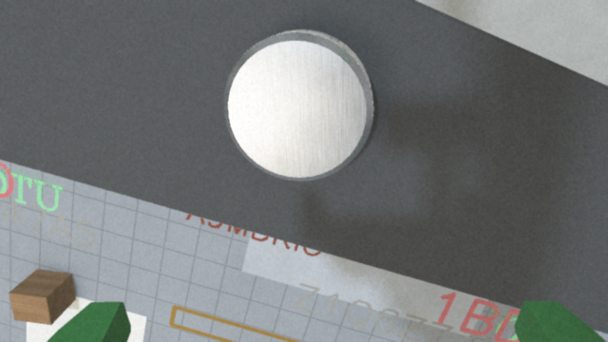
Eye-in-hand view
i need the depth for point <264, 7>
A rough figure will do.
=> 0.26 meters
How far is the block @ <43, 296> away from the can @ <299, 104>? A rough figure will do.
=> 0.24 meters
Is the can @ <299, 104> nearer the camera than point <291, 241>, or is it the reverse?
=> the can @ <299, 104>
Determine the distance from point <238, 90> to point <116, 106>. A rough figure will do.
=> 0.10 meters
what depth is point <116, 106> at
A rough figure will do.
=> 0.29 meters
